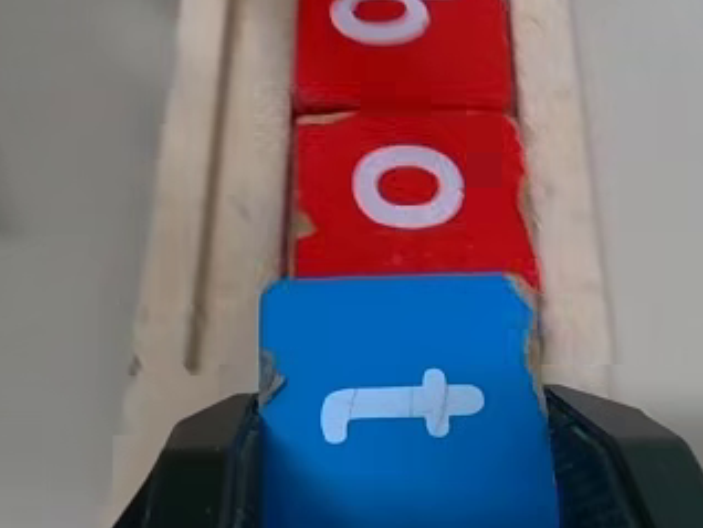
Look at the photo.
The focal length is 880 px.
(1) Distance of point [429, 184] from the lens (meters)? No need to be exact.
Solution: Maybe 0.12 m.
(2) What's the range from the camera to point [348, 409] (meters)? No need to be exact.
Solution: Roughly 0.09 m from the viewpoint.
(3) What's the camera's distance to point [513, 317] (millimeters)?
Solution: Roughly 94 mm from the viewpoint.
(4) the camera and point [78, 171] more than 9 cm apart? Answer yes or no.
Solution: Yes
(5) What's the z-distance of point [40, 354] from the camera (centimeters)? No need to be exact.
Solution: Point [40, 354] sits about 11 cm away.
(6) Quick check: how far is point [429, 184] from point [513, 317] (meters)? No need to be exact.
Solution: Around 0.03 m, point to point.
